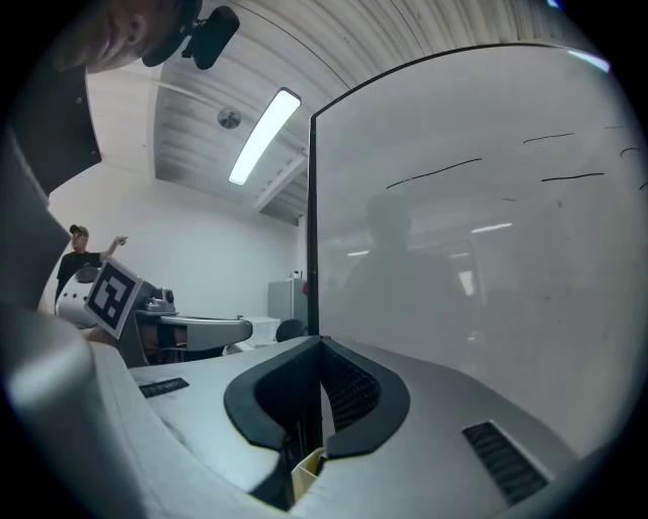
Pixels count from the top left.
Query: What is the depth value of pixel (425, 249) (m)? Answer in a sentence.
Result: Pixel (425, 249) has a depth from the camera of 0.14 meters.
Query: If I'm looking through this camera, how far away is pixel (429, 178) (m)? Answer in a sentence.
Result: The z-distance from the camera to pixel (429, 178) is 0.15 meters.
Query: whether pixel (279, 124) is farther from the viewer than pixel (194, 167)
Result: no
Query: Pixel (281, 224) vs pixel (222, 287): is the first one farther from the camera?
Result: yes
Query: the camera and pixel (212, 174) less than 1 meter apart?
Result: no
